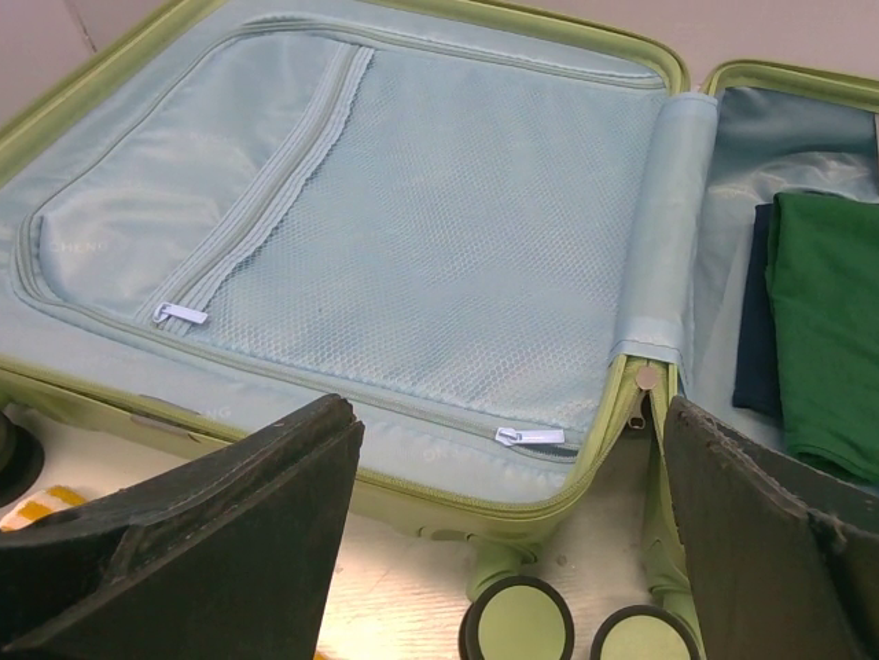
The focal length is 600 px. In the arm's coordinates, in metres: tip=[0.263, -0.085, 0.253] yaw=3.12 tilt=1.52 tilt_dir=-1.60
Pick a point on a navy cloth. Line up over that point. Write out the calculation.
Navy cloth: at (757, 363)
Spot straight below the gripper: (482, 593)
Error right in the image ≈ 0.194 m
Error up in the image ≈ 0.169 m
Image right, in the arm's axes = (cos(yaw), sin(yaw)) = (cos(3.12), sin(3.12)) = (-1.000, 0.022)
Image up, in the arm's axes = (-sin(yaw), cos(yaw)) = (-0.022, -1.000)
Move = error right × image right + error up × image up = 0.194 × (-1.000, 0.022) + 0.169 × (-0.022, -1.000) = (-0.198, -0.165) m
New position = tip + move = (0.263, -0.085) + (-0.198, -0.165) = (0.065, -0.250) m
Distance to move = √((-0.198)² + (-0.165)²) = 0.258 m
Lined up before the move (within 0.02 m)? 0.258 ≥ 0.02, so no
